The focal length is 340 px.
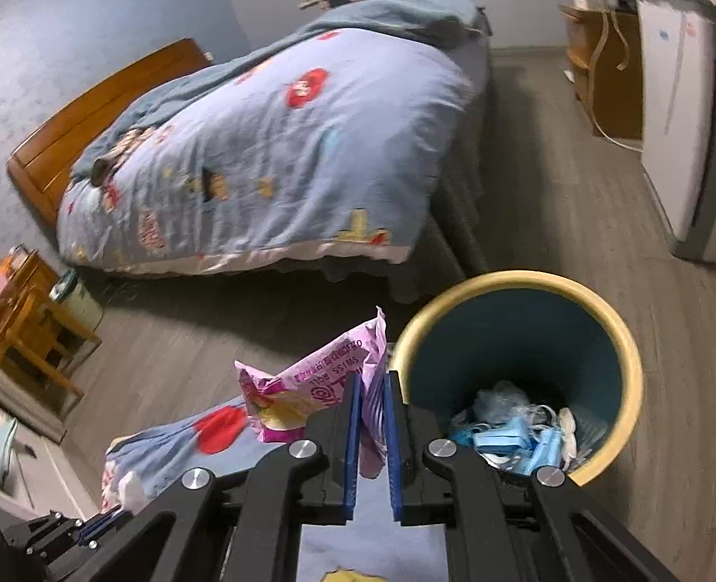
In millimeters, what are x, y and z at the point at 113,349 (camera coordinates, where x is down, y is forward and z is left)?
(229, 1122, 999)

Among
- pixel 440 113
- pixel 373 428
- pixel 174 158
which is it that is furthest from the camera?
pixel 174 158

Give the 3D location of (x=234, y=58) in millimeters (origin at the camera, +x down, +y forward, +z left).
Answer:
(-2189, 2536, 1182)

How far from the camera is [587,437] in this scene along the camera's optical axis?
1.151 ft

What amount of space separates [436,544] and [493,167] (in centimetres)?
106.0

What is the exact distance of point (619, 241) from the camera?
0.649m

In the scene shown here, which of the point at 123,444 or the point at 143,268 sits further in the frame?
the point at 143,268

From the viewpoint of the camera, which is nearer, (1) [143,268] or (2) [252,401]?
(2) [252,401]

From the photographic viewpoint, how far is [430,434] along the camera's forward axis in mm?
85

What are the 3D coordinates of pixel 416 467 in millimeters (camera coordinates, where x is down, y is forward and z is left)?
(42, 74, -14)

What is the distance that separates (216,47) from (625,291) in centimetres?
336.7

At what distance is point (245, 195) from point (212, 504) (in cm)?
58.3

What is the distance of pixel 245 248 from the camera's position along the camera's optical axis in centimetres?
62.0

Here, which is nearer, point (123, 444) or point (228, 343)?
point (123, 444)

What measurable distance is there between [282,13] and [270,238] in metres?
3.128

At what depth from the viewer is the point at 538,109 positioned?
1.235 m

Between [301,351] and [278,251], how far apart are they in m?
0.311

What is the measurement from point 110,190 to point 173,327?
1.717ft

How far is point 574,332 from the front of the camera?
1.149ft

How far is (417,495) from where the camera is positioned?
6.6cm

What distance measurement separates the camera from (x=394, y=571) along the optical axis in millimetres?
231

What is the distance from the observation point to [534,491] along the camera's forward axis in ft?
0.196

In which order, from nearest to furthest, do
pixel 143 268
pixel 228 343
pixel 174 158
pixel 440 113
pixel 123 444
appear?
pixel 440 113 → pixel 123 444 → pixel 174 158 → pixel 228 343 → pixel 143 268
